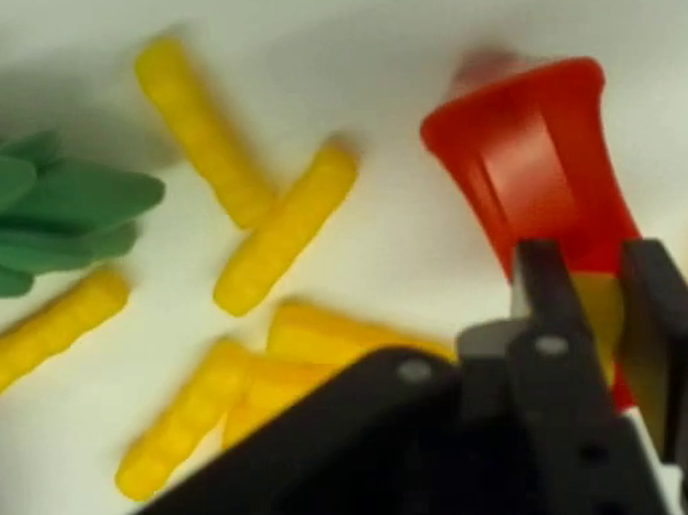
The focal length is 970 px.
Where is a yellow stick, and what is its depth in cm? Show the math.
Location: (218, 154)
Edges: (147, 45), (261, 218)
Size in pixels = √((261 − 147)² + (218 − 45)²) = 207 px
Actual size ≈ 5.3 cm
Depth = focal length × actual size / size in pixels = 970 × 5.3 / 207 = 24.8 cm
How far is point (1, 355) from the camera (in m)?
0.27
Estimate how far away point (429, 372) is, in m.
0.12
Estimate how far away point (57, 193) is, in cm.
23.0
